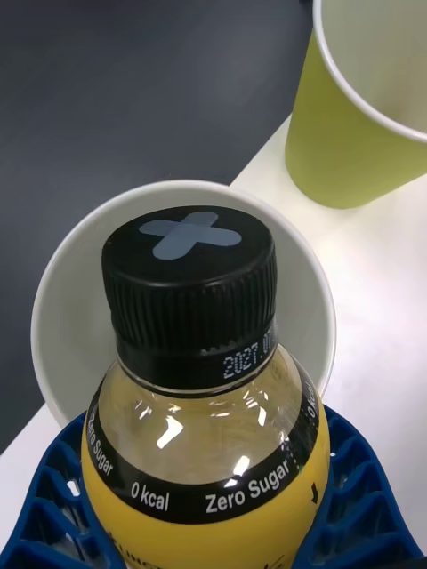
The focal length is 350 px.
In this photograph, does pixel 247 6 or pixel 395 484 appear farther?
pixel 247 6

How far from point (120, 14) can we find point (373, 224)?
500 mm

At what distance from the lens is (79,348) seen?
28.7 centimetres

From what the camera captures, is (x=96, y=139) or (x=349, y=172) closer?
(x=349, y=172)

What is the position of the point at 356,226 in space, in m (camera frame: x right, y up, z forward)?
(0.197, 0.082, 0.478)

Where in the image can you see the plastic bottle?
(200, 400)

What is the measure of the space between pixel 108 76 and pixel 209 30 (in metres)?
0.168

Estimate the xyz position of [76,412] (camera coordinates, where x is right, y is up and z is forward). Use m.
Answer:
(-0.095, -0.088, 0.243)

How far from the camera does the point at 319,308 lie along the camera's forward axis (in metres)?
0.248

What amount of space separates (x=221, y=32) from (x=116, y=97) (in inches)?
7.40

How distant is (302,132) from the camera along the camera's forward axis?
37.6 centimetres

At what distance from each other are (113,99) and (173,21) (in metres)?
0.154

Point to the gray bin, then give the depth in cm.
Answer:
(71, 293), 27.1 cm

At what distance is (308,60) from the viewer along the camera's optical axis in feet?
0.994

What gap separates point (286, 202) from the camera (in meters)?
0.481

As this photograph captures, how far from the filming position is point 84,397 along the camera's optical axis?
0.261 m

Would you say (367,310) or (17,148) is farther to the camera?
(17,148)

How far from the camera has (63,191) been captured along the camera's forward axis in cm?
50.7

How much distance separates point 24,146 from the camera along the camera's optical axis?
0.518 metres
